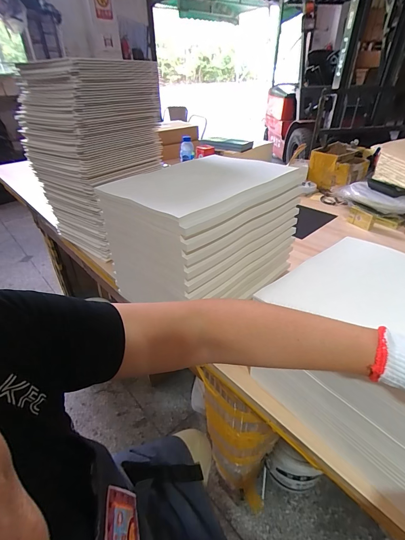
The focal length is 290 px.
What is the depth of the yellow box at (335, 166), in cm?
130.5
